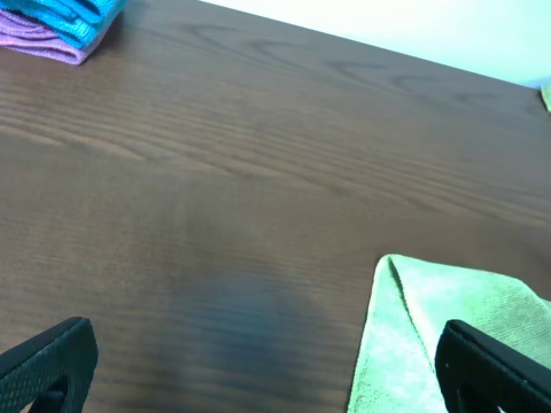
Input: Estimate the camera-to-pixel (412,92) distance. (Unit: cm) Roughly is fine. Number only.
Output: 52
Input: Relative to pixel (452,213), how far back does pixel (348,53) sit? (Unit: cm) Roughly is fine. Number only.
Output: 19
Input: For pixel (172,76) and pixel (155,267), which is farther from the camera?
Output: pixel (172,76)
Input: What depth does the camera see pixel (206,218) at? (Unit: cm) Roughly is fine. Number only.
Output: 28
